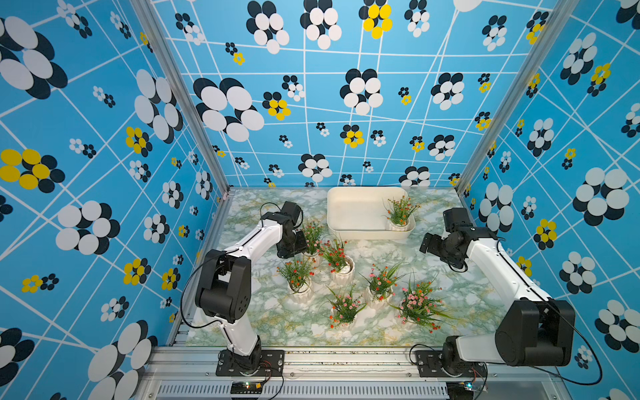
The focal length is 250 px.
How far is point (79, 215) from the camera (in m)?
0.544
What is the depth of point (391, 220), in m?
0.983
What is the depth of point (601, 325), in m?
0.621
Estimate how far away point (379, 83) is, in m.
0.888
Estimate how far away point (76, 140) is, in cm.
53.5
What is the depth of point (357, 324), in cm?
82.4
